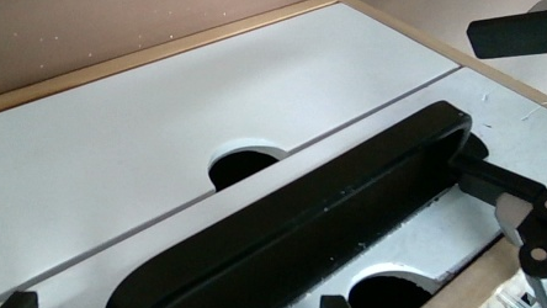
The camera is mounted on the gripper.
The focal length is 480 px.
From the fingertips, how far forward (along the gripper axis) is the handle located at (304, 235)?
approx. 0.8 centimetres
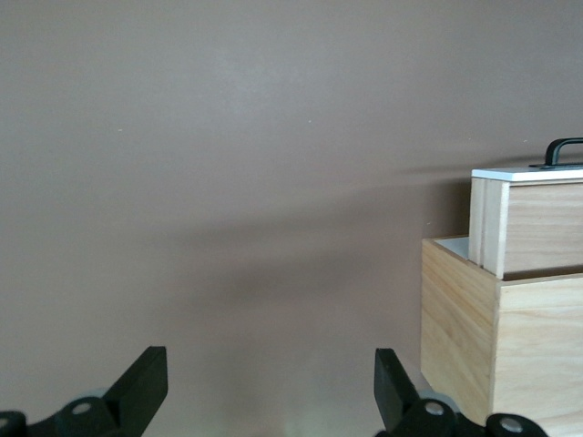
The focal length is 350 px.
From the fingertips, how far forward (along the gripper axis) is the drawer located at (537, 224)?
approx. 29.3 centimetres
